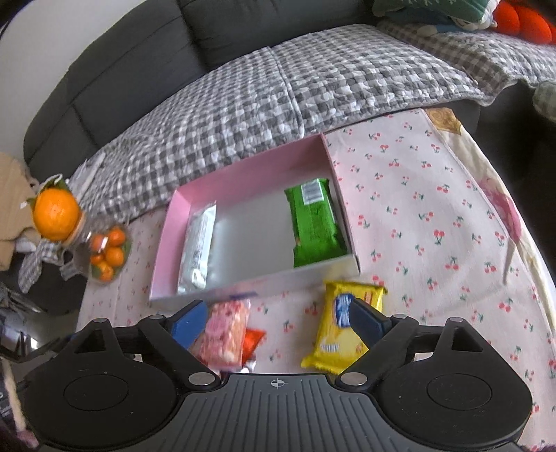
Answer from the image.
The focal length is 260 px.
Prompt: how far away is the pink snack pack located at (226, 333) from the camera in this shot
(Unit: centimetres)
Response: 22.6 centimetres

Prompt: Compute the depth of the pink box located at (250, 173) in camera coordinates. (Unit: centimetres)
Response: 37.8 centimetres

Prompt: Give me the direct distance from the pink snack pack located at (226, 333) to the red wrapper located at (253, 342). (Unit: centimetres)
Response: 3.6 centimetres

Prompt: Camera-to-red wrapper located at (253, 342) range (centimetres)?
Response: 24.8 centimetres

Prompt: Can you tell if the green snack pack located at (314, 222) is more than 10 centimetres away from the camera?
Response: Yes

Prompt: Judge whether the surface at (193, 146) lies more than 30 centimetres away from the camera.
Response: Yes

